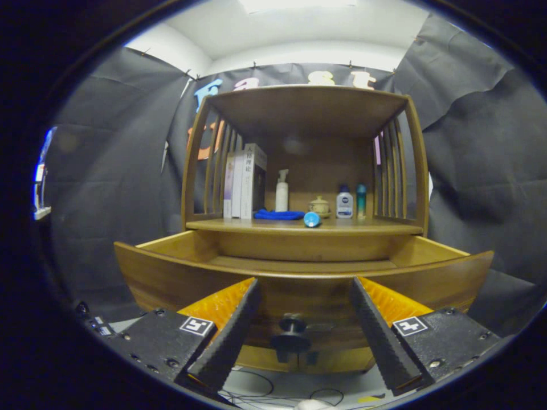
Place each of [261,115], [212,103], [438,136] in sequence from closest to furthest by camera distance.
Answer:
1. [212,103]
2. [261,115]
3. [438,136]

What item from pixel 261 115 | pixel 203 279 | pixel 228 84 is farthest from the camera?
pixel 228 84

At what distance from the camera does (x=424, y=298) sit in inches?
4.64

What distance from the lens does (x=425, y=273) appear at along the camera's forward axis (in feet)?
0.393

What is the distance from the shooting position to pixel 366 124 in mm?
493

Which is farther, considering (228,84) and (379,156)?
(228,84)

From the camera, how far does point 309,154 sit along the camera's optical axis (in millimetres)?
651

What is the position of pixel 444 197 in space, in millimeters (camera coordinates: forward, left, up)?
(629, -860, 49)

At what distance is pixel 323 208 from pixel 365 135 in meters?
0.364

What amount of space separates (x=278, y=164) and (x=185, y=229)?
0.436 meters

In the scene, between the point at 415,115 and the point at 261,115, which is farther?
the point at 261,115

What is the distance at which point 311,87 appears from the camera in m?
0.337

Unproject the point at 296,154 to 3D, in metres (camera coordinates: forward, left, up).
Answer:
(0.661, -0.079, 0.219)

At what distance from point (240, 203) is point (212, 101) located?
0.343 metres

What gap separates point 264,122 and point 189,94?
3.834 ft

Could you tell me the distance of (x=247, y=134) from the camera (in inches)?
26.12

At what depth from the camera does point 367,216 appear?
59.6 cm

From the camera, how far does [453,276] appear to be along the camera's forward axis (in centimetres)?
11.0

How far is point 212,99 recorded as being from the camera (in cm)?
38.4

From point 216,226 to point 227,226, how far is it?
24 millimetres

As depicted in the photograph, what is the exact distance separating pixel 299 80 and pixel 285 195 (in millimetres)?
1041

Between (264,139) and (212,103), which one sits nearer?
(212,103)

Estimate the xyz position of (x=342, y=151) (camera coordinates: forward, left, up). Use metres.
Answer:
(0.627, -0.252, 0.233)
